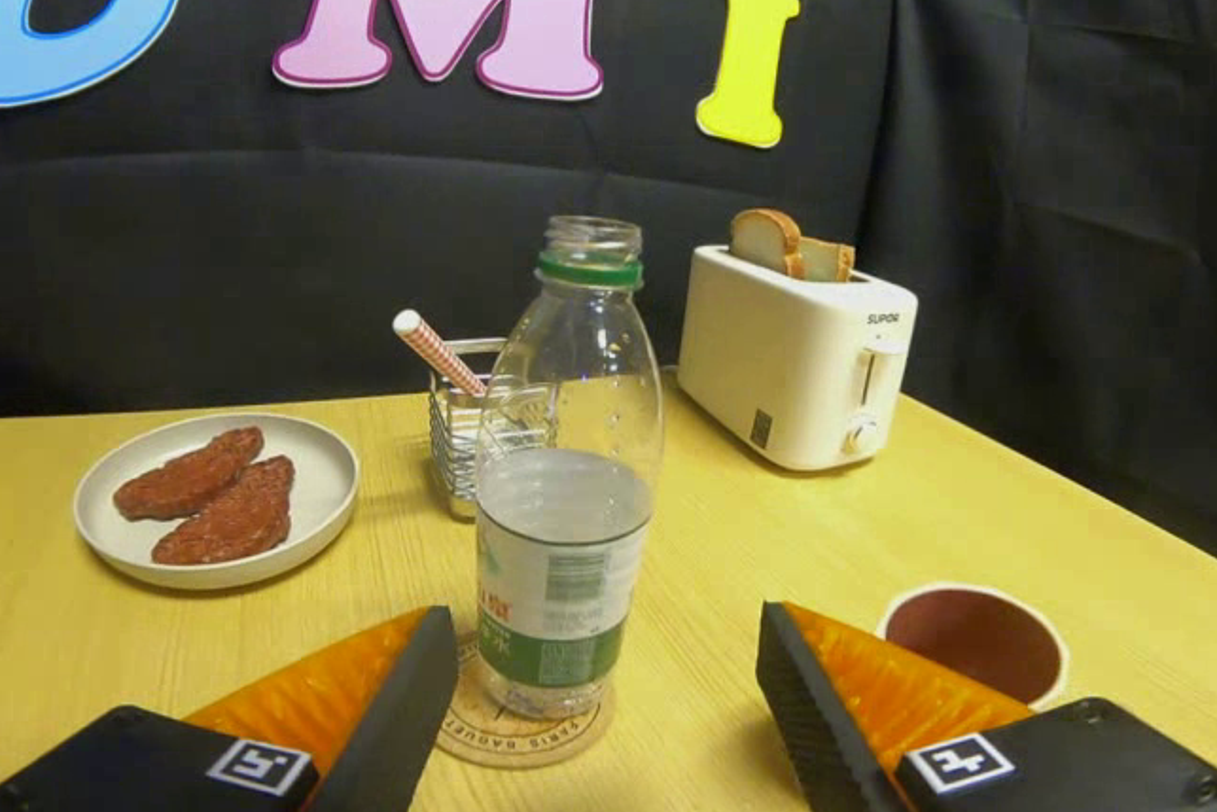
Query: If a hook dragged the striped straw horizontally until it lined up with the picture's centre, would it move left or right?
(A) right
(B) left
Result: (A) right
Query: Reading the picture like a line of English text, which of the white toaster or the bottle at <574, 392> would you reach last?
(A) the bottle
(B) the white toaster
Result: (B) the white toaster
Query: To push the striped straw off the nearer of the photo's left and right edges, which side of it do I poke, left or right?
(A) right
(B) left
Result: (A) right
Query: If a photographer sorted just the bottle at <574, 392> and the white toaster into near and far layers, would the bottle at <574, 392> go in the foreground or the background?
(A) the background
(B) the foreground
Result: (B) the foreground
